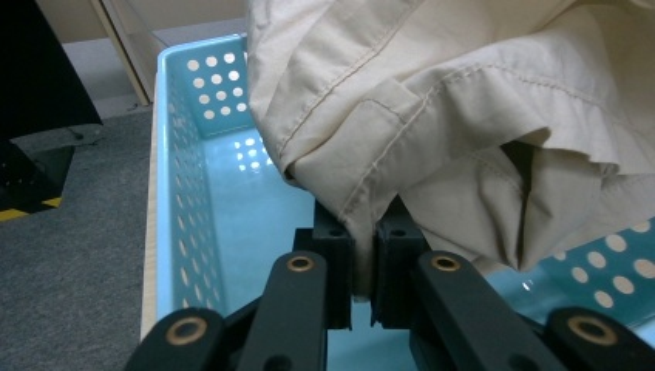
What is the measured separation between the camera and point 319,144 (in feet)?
0.297

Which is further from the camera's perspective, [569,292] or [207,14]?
[207,14]

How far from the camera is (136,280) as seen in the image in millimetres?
971

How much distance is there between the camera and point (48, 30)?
1025 mm

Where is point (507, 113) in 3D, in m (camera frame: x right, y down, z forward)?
(0.041, -0.016, 0.075)

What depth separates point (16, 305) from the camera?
3.062 feet

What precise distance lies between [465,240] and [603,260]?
12.1 cm

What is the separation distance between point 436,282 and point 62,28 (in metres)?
1.793

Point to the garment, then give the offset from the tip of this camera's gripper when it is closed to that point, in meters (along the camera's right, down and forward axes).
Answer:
(465,130), offset (0.023, -0.021, -0.034)

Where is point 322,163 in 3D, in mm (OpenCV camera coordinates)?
(-1, -6, 87)

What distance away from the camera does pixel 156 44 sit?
1.496 m

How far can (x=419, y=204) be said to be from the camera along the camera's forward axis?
0.329ft

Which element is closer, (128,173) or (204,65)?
(204,65)

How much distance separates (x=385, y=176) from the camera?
0.085 meters

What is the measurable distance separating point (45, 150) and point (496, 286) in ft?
5.562

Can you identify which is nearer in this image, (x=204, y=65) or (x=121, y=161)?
(x=204, y=65)

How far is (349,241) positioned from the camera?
80 millimetres

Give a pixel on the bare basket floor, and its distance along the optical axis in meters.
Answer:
(240, 224), 0.242 meters

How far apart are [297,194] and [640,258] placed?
0.662 feet
